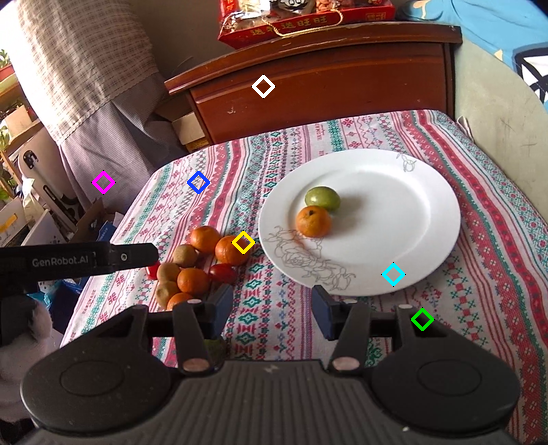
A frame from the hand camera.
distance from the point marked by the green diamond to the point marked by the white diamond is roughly 15.5 inches
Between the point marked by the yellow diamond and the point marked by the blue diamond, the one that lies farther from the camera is the point marked by the blue diamond.
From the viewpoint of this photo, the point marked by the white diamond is 14.2 inches away.
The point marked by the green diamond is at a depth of 2.9 inches.
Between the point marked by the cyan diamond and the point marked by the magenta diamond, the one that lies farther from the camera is the point marked by the magenta diamond.
